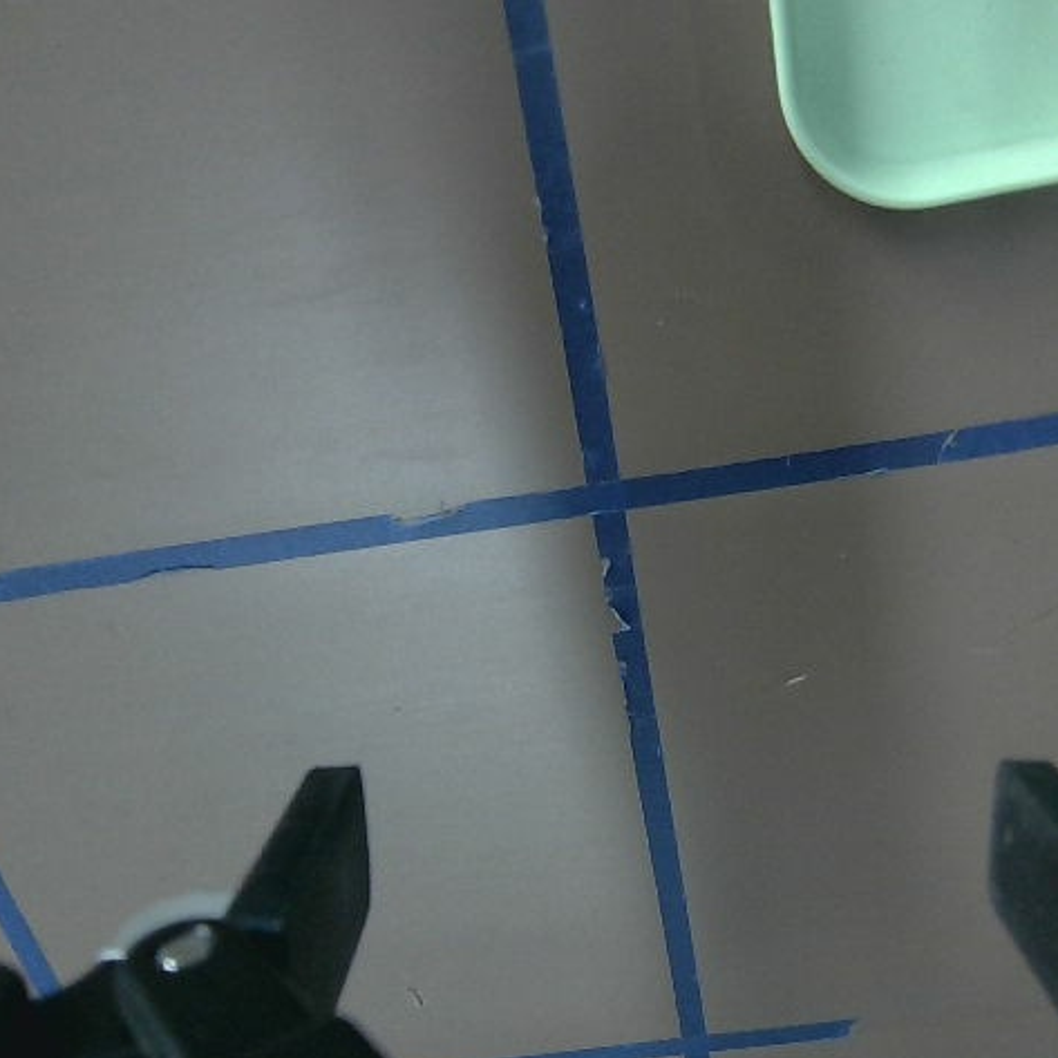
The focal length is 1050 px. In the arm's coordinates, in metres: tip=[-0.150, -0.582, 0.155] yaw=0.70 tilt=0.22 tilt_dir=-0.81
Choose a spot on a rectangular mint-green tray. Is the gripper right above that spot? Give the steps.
Rectangular mint-green tray: at (920, 101)
Spot straight below the gripper: (644, 441)
Offset right in the picture ≈ 0.069 m
Offset up in the picture ≈ 0.090 m
Picture right, in the arm's axes = (cos(yaw), sin(yaw)) = (cos(0.70), sin(0.70)) = (0.765, 0.644)
Picture up, in the arm's axes = (-sin(yaw), cos(yaw)) = (-0.644, 0.765)
Move = offset right · picture right + offset up · picture up = 0.069 · (0.765, 0.644) + 0.090 · (-0.644, 0.765) = (-0.005, 0.113) m
Target = tip + move = (-0.150, -0.582) + (-0.005, 0.113) = (-0.155, -0.469) m
Distance to move = √((-0.005)² + 0.113²) = 0.113 m
Lined up (within 0.02 m)? 0.113 ≥ 0.02, so no
